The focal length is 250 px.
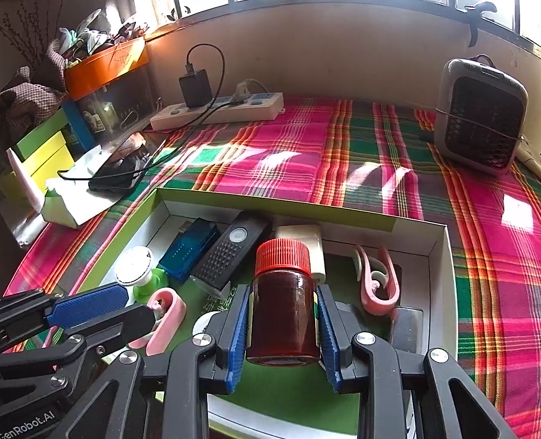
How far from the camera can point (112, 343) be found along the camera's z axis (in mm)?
89

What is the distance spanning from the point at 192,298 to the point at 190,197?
0.086m

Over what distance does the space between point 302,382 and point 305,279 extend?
6.7 cm

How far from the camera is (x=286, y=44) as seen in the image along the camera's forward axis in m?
0.384

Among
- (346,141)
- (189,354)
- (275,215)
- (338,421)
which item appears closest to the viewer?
(189,354)

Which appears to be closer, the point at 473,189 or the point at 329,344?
the point at 329,344

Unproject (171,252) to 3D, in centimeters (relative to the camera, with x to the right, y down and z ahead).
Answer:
(-7.7, 2.5, 18.1)

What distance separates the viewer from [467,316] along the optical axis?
0.122m

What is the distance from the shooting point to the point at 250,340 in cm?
9.3

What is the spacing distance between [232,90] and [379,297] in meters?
0.504

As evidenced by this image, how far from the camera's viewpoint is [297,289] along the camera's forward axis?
10.0 centimetres

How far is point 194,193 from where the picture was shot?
0.659ft

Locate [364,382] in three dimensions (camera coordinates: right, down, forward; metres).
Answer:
(0.030, 0.051, 0.062)

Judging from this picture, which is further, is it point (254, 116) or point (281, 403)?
point (254, 116)

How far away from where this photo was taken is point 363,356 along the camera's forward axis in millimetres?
70

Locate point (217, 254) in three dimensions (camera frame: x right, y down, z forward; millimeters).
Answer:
(-36, 24, 164)

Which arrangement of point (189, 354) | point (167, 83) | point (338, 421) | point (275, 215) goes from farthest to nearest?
point (167, 83) > point (275, 215) > point (338, 421) > point (189, 354)

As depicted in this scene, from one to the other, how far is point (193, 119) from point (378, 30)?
1.195 ft

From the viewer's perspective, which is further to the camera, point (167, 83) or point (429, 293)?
point (167, 83)

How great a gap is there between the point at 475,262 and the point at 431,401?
0.520 ft

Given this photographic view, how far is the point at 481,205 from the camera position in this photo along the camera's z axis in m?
0.190

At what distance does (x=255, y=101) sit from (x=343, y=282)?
0.323 metres

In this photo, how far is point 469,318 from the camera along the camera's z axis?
12.1 cm
